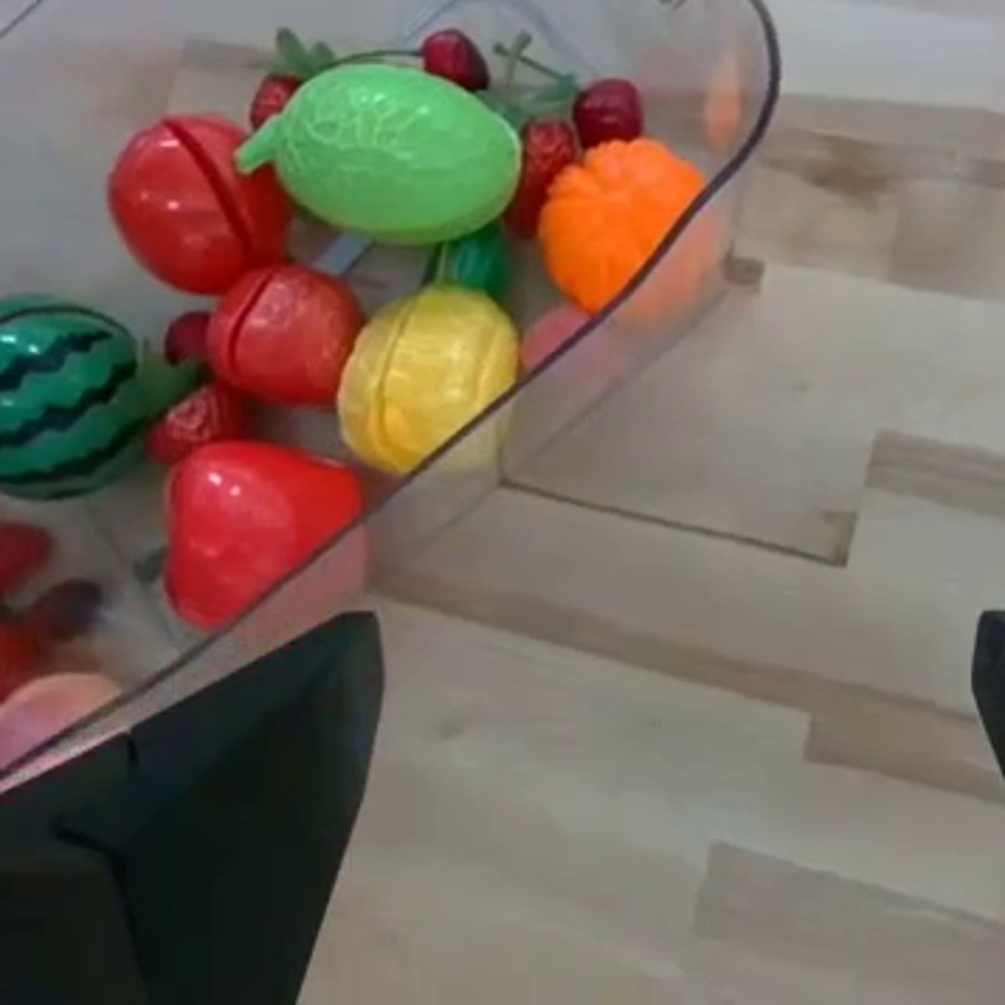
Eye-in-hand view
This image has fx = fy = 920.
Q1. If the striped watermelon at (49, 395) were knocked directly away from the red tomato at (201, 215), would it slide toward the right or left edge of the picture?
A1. left

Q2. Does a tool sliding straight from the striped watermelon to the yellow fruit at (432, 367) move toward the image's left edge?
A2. no

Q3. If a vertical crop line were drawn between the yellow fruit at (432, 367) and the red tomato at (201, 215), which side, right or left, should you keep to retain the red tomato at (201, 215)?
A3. left

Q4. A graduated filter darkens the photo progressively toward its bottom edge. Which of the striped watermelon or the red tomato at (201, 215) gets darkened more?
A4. the striped watermelon

